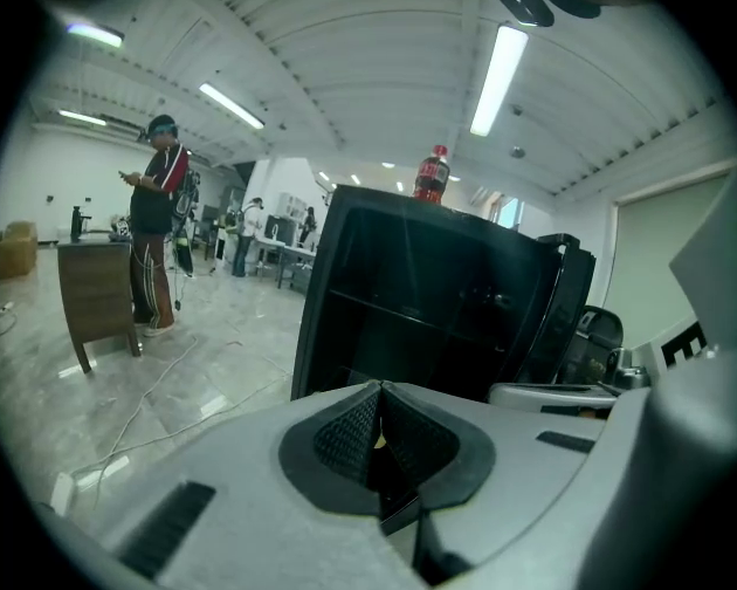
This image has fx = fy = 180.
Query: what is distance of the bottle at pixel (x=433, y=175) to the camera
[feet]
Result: In camera coordinates, the bottle at pixel (x=433, y=175) has a depth of 0.9 feet.
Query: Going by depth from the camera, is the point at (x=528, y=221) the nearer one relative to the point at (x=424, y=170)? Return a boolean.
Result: False
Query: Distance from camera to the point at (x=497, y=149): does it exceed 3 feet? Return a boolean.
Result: True
